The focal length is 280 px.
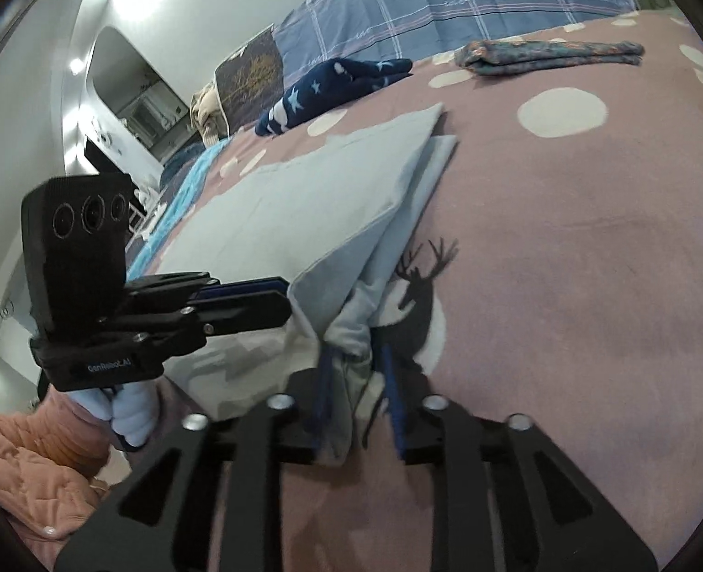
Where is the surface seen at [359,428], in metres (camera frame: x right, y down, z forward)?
(0.003, 0.060, 0.109)

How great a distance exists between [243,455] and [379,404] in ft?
0.22

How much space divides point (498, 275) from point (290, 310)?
0.10 metres

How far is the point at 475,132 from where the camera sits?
0.537ft

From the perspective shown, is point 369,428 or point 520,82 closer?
point 369,428

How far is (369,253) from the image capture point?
0.456ft

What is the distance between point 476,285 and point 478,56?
22.6cm

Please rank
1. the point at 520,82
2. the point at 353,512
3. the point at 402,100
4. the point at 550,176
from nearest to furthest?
the point at 353,512, the point at 550,176, the point at 520,82, the point at 402,100

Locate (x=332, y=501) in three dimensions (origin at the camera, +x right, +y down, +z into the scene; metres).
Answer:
(-0.008, 0.090, 0.092)

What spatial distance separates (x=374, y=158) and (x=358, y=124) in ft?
0.39

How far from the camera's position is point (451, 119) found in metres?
0.19

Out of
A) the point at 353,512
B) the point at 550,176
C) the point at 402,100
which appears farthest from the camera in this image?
the point at 402,100

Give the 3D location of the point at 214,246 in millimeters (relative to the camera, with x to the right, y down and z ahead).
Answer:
(-164, -46, 305)

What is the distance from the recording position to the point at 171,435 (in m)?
0.06

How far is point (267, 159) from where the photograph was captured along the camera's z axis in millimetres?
421

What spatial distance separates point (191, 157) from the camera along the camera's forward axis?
1.18m

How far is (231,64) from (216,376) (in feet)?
5.22

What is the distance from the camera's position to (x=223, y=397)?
0.14 m

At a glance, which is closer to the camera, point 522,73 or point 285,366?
point 285,366

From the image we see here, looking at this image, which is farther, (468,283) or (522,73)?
(522,73)

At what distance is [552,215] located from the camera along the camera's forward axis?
10.1 cm

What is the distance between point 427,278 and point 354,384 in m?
0.06

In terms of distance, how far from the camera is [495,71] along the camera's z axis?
0.18 metres
